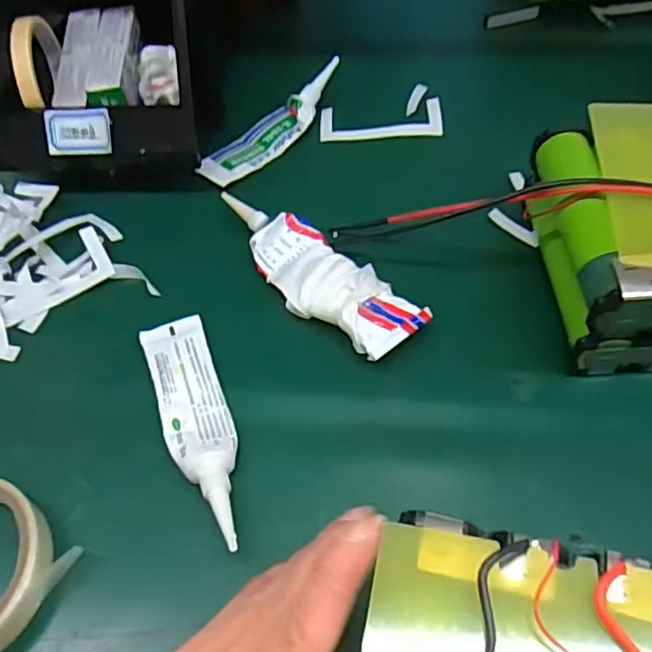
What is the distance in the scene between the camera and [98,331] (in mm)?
401

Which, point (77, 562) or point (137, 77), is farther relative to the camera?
point (137, 77)

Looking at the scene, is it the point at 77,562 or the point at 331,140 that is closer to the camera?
the point at 77,562

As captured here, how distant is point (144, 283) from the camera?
16.47 inches

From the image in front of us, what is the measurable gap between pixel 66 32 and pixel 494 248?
400 mm

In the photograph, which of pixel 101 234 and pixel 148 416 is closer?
pixel 148 416

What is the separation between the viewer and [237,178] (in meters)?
0.479

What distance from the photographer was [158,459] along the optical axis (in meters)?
0.340

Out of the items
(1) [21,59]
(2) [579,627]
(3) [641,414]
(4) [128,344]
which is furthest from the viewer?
(1) [21,59]

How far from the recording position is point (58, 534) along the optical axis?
1.084 ft

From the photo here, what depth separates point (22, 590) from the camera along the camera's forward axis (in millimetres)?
297

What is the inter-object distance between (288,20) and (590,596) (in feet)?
1.852

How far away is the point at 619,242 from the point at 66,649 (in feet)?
1.116

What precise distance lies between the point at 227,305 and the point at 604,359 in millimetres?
232

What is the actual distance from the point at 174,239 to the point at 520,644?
1.134 ft

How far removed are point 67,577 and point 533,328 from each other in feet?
0.967

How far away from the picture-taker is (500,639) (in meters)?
0.220

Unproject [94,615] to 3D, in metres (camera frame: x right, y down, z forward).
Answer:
(-0.114, 0.142, 0.307)

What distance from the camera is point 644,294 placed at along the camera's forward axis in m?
0.306

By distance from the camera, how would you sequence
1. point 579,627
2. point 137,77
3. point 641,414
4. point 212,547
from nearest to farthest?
point 579,627
point 212,547
point 641,414
point 137,77

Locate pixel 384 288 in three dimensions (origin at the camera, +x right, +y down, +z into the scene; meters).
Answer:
(0.037, -0.023, 0.392)

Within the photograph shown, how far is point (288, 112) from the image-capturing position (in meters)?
0.510

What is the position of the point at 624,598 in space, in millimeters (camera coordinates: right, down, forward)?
(107, 98, 224)
